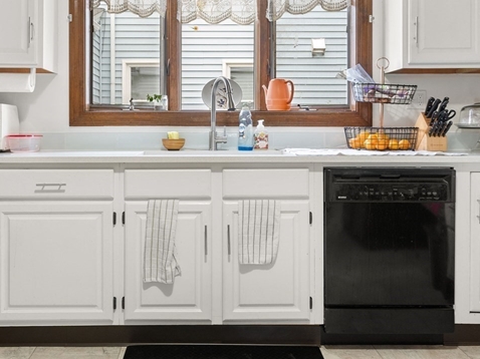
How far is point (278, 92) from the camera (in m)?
3.12
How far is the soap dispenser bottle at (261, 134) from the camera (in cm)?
300.6
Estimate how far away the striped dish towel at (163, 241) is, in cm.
245.1
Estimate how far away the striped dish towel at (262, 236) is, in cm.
245.9
